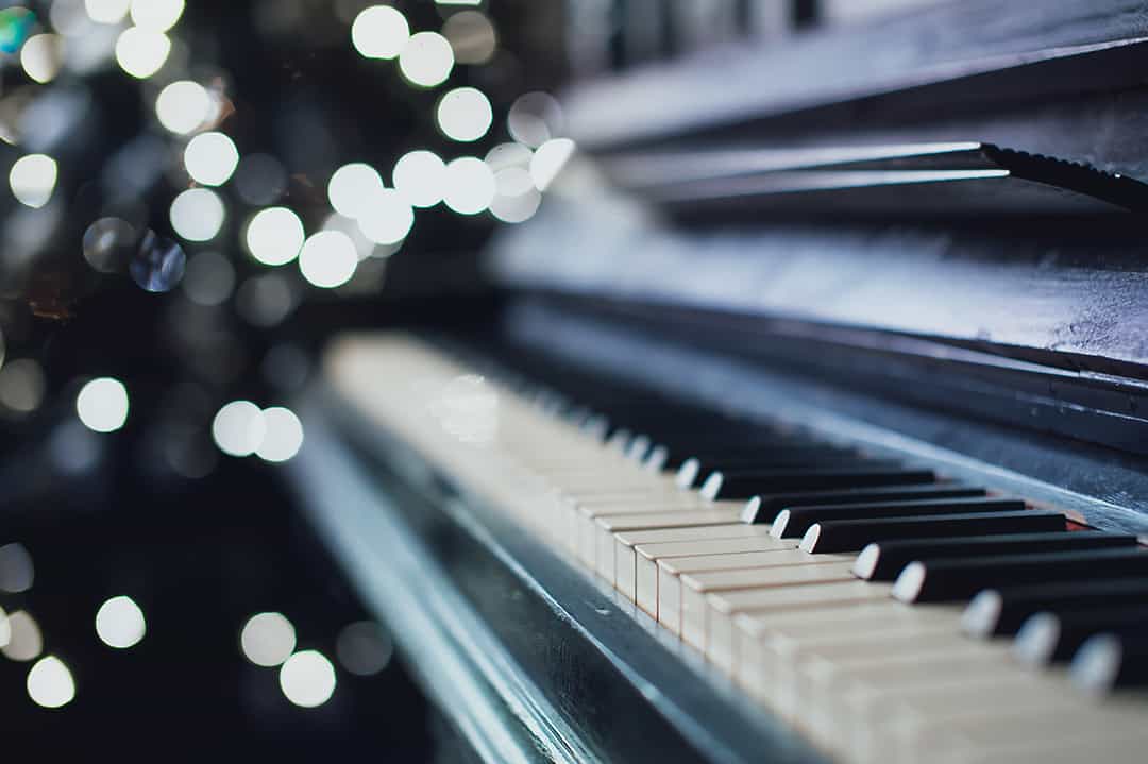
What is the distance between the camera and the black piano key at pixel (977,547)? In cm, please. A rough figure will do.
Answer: 43 cm
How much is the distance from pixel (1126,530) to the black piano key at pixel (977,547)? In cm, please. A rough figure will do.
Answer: 5 cm
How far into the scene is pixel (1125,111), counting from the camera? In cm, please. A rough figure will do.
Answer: 48 cm
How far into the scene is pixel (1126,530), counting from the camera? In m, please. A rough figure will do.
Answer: 0.45 m
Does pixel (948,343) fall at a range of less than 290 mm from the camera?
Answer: Nope
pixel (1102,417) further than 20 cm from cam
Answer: Yep
